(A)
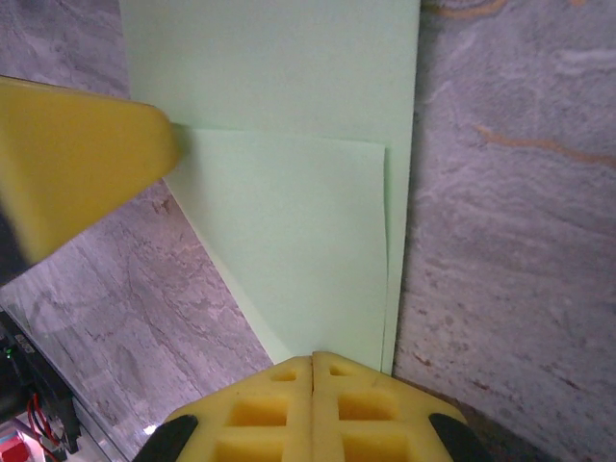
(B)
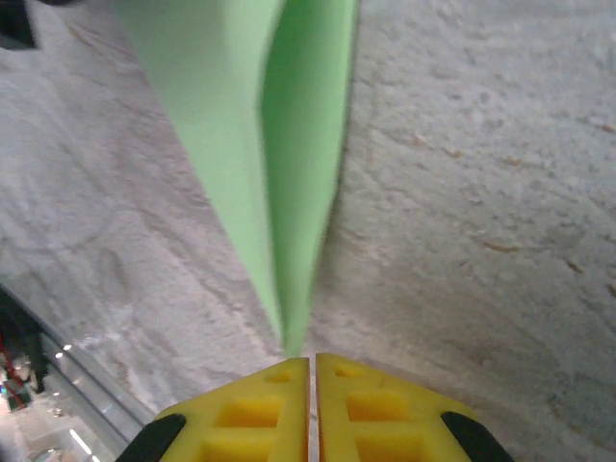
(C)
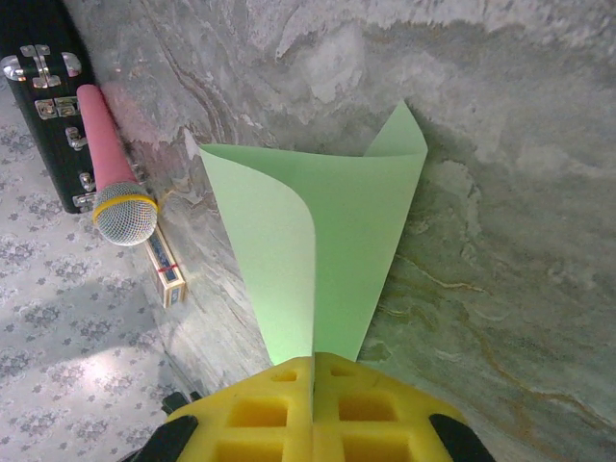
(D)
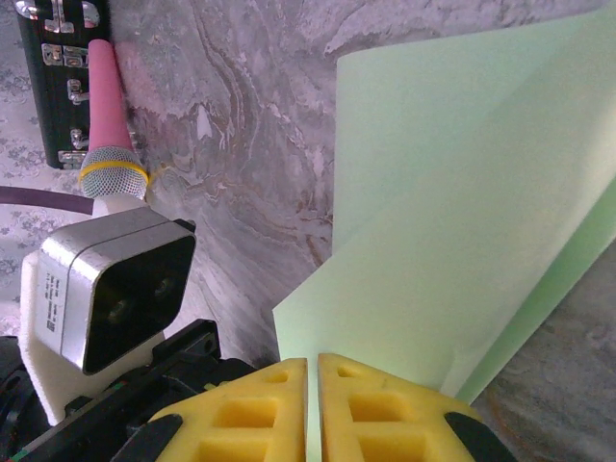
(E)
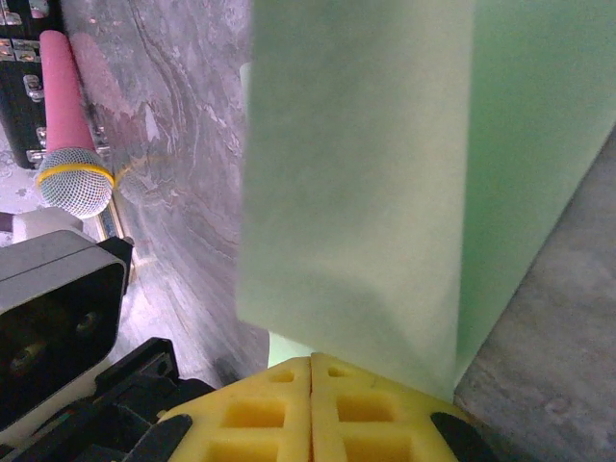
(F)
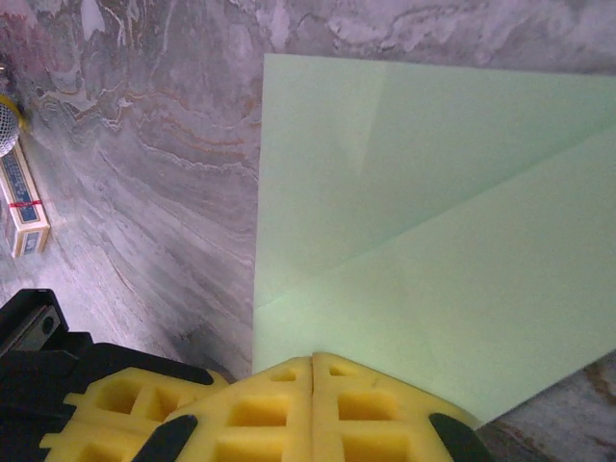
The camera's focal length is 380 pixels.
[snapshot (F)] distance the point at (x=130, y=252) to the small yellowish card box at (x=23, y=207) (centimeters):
14.7
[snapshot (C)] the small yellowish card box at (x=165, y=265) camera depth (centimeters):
34.9
